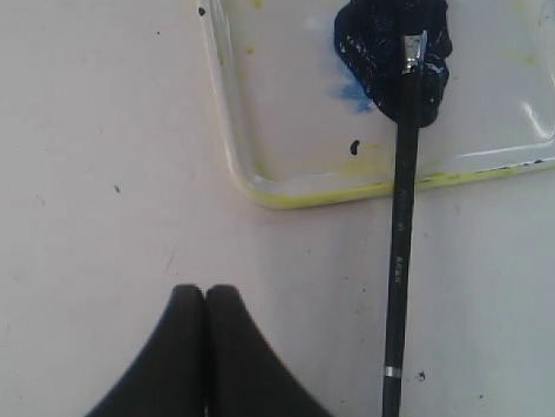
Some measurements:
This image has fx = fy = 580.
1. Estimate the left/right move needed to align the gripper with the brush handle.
Roughly 129 millimetres to the right for the brush handle.
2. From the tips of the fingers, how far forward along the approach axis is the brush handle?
Estimated 245 millimetres.
